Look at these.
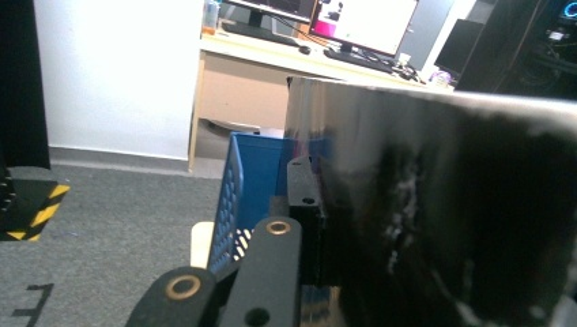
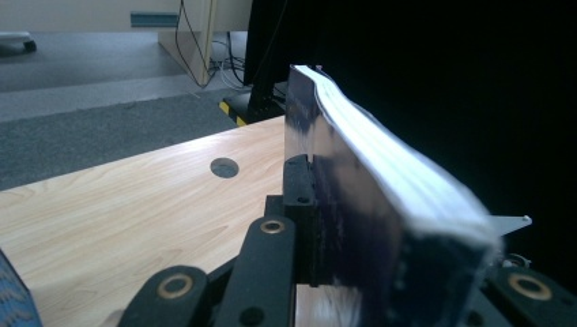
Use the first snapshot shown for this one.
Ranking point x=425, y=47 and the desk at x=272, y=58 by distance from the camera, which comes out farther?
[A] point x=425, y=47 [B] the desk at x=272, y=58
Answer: [A] point x=425, y=47
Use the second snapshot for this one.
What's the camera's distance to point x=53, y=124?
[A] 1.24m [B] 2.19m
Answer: [A] 1.24m
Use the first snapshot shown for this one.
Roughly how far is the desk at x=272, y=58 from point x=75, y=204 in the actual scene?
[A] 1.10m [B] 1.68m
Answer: [A] 1.10m
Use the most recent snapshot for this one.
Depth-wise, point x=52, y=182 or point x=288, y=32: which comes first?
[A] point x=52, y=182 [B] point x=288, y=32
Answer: [A] point x=52, y=182
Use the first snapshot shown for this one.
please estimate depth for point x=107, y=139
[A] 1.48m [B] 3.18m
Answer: [A] 1.48m
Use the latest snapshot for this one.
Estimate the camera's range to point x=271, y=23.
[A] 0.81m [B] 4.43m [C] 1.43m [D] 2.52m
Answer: [C] 1.43m
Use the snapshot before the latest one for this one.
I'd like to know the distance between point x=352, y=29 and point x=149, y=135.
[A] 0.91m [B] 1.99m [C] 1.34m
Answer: [C] 1.34m
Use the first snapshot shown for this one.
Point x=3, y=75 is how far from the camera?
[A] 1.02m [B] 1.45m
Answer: [A] 1.02m
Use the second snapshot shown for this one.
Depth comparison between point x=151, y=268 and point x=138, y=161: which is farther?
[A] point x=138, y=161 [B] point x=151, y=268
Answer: [A] point x=138, y=161
